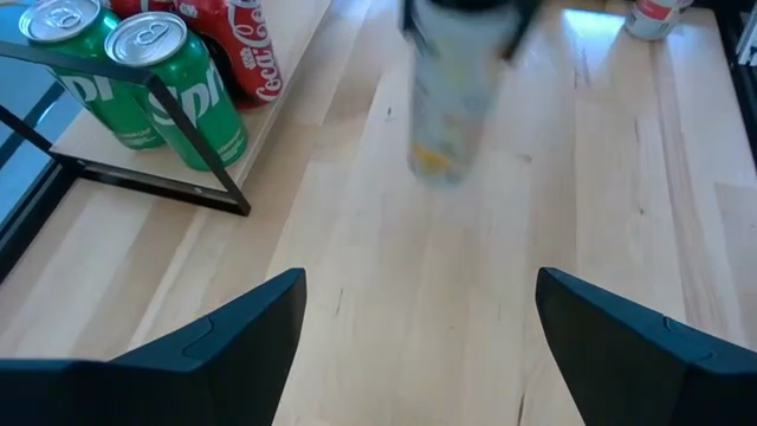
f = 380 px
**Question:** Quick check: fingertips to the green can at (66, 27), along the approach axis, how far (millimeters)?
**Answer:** approx. 198 millimeters

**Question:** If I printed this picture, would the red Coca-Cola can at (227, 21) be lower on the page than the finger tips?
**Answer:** no

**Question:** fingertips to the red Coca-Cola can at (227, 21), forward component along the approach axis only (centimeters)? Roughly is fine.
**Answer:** approx. 24 centimeters

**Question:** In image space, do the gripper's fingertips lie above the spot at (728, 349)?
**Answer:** yes

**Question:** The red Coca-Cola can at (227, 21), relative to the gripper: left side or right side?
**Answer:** left

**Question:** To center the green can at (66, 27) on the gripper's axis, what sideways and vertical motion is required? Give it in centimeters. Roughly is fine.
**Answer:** left 23 centimeters, up 9 centimeters

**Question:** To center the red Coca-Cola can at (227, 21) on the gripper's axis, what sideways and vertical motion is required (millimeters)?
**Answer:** left 132 millimeters, up 98 millimeters

